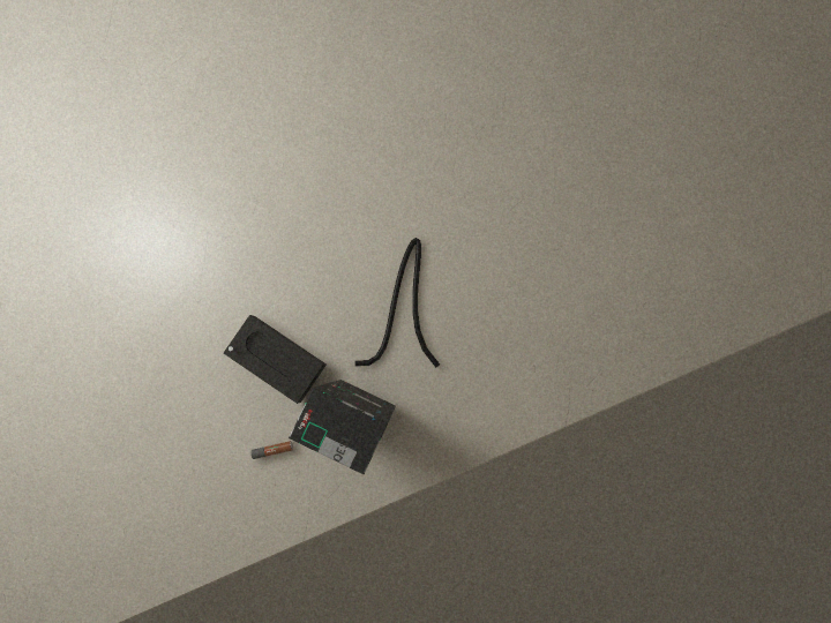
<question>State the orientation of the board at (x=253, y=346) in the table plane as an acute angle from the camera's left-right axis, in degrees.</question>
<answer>34</answer>
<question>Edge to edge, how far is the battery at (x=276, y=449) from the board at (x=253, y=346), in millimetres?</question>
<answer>42</answer>
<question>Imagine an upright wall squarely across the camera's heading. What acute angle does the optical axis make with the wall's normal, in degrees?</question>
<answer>85</answer>
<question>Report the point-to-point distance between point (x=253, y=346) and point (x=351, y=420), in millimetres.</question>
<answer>201</answer>
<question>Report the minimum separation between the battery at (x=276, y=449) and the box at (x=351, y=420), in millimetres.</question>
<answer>43</answer>
